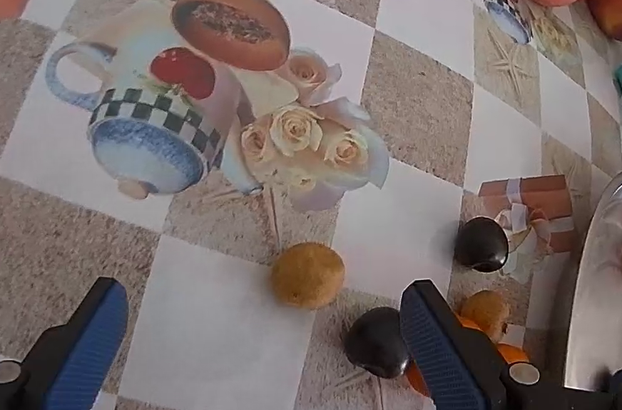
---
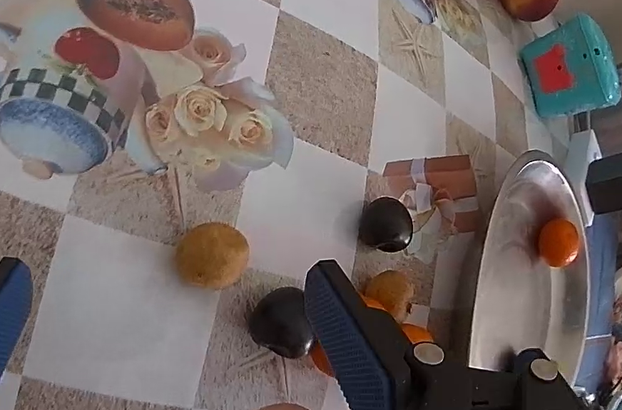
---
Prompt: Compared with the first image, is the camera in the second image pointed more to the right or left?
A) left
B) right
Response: B

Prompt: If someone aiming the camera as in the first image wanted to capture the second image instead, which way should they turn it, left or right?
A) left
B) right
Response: B

